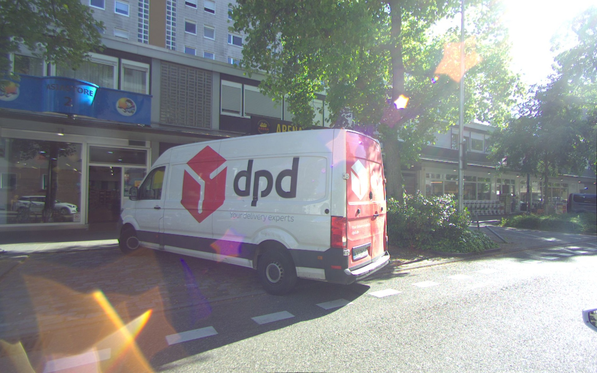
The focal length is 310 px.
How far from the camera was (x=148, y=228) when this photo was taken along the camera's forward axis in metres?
6.82

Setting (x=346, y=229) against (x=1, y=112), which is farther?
(x=1, y=112)

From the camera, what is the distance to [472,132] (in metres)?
25.0

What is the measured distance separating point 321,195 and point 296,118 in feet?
26.5

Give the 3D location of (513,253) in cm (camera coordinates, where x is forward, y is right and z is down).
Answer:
(814, 566, 165)

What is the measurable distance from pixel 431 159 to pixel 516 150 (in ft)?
15.0

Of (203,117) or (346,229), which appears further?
(203,117)

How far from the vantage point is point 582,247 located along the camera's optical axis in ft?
30.3

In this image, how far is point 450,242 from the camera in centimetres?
843

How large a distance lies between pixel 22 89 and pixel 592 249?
17101mm

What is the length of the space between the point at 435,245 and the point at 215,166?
6204mm

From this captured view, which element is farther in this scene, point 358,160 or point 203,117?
point 203,117

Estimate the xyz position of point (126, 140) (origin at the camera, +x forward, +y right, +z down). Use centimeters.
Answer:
(1226, -698, -185)

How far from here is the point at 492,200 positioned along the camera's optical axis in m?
26.0

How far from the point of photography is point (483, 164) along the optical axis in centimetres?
2203

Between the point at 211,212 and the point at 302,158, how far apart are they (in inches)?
84.0

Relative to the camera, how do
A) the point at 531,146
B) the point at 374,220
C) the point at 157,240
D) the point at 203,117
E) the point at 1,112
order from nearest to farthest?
the point at 374,220 < the point at 157,240 < the point at 1,112 < the point at 203,117 < the point at 531,146

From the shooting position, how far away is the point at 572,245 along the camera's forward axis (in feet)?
31.6

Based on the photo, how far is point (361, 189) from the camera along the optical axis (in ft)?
15.8

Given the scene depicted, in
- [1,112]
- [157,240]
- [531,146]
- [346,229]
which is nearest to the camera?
[346,229]

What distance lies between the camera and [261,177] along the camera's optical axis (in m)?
5.02

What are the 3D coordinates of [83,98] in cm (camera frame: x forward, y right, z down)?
(950, -674, -269)

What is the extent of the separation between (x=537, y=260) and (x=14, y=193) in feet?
52.8
